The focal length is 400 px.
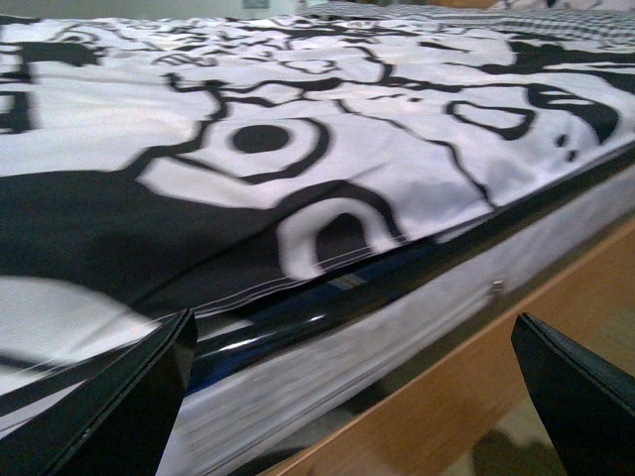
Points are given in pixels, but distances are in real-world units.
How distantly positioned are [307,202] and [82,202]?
0.302 ft

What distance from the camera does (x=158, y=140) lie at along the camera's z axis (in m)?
0.208

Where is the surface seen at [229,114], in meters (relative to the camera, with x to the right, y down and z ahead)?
(-0.060, -0.089, 0.271)

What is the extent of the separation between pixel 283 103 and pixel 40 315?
0.735 ft

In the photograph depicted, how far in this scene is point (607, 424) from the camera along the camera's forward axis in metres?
0.072

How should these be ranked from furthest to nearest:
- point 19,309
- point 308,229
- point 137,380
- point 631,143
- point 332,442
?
1. point 631,143
2. point 332,442
3. point 308,229
4. point 19,309
5. point 137,380

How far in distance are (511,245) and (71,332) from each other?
0.254 meters

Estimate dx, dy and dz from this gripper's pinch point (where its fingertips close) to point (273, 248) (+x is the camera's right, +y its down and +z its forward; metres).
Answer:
(-0.027, -0.019, 0.066)

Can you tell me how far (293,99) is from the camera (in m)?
0.314

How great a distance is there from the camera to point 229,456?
0.632ft

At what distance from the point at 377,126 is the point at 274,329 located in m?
0.145

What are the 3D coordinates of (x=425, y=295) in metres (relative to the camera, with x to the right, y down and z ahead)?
(0.061, 0.029, 0.224)

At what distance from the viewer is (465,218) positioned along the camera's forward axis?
0.230m

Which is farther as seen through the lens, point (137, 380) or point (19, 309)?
point (19, 309)

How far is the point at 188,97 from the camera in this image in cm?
29.3

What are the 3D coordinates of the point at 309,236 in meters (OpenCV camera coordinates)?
(-0.004, -0.003, 0.177)

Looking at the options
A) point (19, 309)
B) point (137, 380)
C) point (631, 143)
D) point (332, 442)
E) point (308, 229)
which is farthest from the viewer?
point (631, 143)

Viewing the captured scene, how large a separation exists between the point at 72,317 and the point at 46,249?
2.7cm

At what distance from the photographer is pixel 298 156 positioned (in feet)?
0.684

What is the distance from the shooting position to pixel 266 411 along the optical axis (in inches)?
7.56

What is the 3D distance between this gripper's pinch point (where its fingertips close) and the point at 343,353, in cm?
10.8

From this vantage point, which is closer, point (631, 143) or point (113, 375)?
point (113, 375)

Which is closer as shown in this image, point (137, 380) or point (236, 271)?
point (137, 380)

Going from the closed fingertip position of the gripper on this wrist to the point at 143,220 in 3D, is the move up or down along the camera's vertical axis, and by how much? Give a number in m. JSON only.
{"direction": "up", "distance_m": 0.030}

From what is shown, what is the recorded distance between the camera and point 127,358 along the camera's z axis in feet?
0.258

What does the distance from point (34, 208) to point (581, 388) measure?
181mm

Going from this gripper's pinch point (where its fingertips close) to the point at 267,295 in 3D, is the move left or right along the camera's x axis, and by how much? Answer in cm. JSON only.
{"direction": "left", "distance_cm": 3.0}
